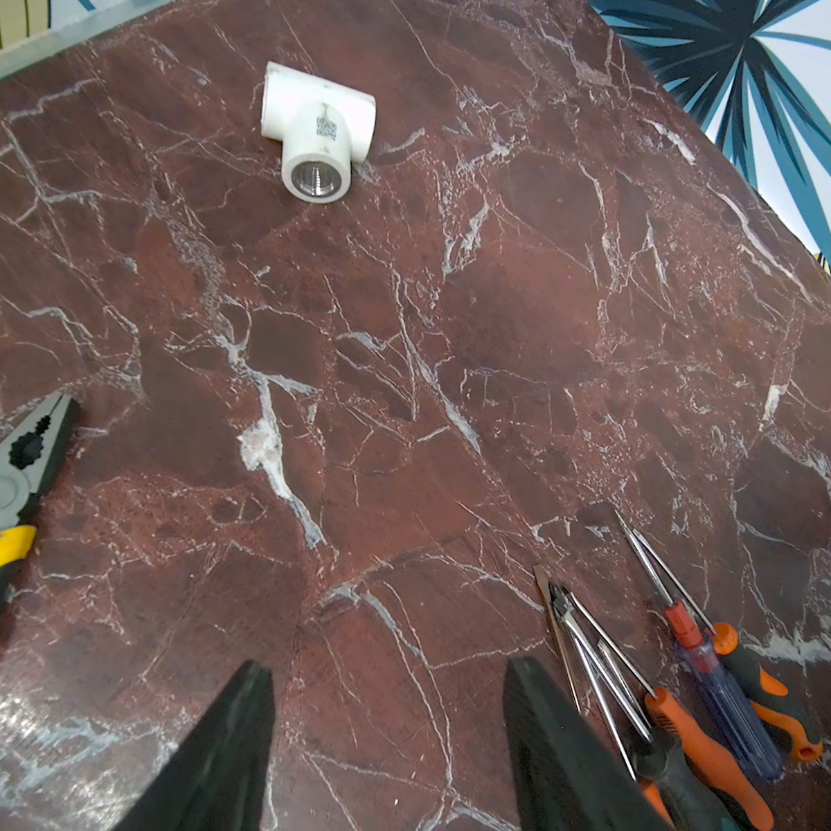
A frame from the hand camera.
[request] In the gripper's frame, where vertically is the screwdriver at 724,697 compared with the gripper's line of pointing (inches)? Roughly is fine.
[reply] Down: 7 in.
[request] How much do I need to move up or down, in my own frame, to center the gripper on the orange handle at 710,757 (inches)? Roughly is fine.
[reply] Down: 7 in.
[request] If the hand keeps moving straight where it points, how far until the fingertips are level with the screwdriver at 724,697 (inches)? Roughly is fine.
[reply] 4 in.
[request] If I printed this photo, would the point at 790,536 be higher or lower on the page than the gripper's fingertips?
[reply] Higher.
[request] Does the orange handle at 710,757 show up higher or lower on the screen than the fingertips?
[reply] Lower.
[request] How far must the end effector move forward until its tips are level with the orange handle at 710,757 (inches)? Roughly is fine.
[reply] 3 in.
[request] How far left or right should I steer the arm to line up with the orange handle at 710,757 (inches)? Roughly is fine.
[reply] Right: 7 in.
